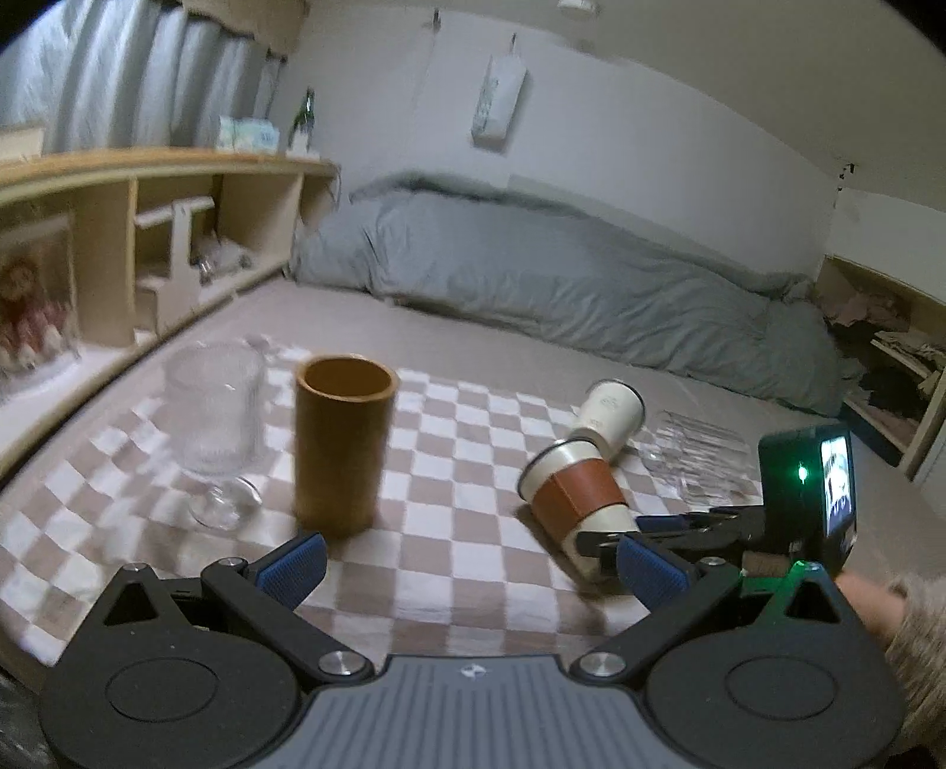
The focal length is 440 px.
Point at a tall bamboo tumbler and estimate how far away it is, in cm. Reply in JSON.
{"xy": [344, 449], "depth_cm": 27.7}
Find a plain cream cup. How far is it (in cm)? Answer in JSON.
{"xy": [609, 414], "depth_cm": 47.9}
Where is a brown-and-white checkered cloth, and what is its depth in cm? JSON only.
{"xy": [448, 567], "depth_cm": 31.9}
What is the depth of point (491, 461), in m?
0.456
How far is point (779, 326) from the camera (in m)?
1.333
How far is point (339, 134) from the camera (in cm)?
117.8
